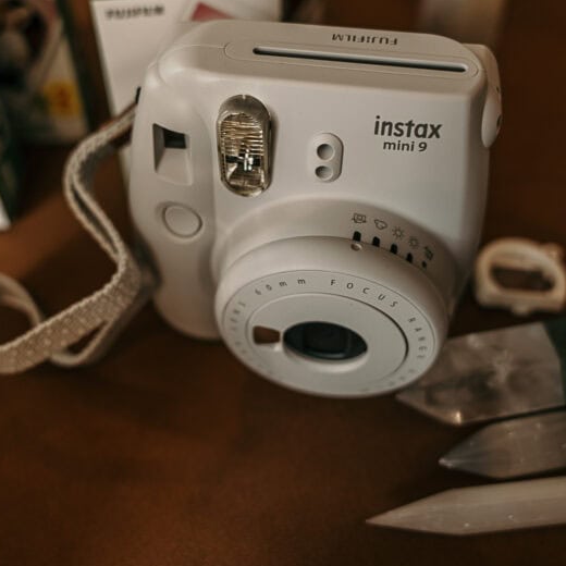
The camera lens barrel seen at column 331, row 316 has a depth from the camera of 313 millimeters.
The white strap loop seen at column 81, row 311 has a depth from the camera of 336 millimeters.
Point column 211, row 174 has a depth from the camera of 314 millimeters.
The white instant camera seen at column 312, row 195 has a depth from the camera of 309 millimeters.
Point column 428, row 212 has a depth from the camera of 307 millimeters.
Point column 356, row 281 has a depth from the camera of 299 millimeters.
